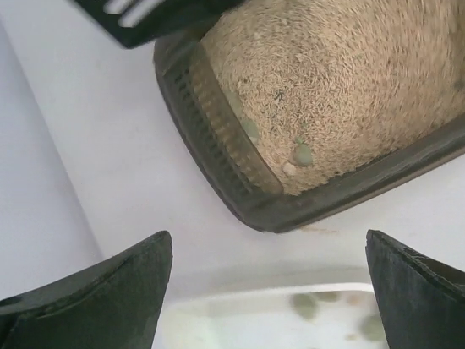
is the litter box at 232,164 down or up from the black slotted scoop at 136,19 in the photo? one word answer Down
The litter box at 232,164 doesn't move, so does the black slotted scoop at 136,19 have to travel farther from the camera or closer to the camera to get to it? Farther
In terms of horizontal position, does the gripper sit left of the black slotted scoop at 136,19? No
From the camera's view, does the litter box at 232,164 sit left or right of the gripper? Left
